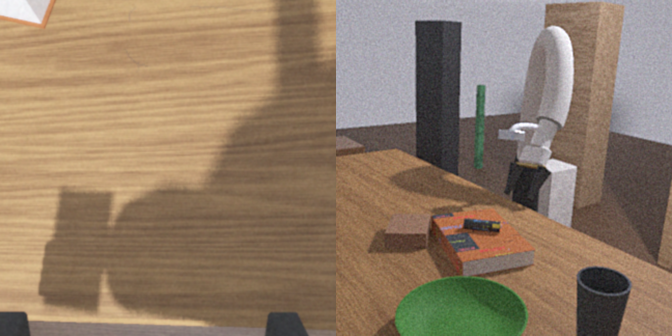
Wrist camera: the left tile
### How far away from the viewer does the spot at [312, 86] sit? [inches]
That's 6.3 inches.

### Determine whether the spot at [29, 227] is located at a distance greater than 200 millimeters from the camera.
No.

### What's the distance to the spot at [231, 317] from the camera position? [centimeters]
14.1 centimeters or so.

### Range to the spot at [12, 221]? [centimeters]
15.8 centimeters.

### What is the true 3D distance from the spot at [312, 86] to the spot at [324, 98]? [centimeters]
They're about 0.7 centimeters apart.

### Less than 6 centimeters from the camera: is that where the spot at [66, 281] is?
No.

